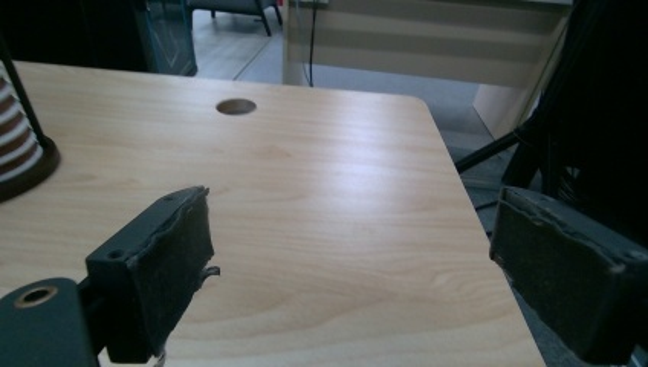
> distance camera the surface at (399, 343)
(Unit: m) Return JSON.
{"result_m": 0.19}
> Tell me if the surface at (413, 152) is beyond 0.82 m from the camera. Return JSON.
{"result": false}
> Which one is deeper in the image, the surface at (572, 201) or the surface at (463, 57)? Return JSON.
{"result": "surface at (463, 57)"}
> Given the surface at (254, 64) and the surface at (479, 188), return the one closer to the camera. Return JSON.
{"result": "surface at (479, 188)"}
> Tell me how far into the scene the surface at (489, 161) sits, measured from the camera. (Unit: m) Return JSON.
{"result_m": 1.57}
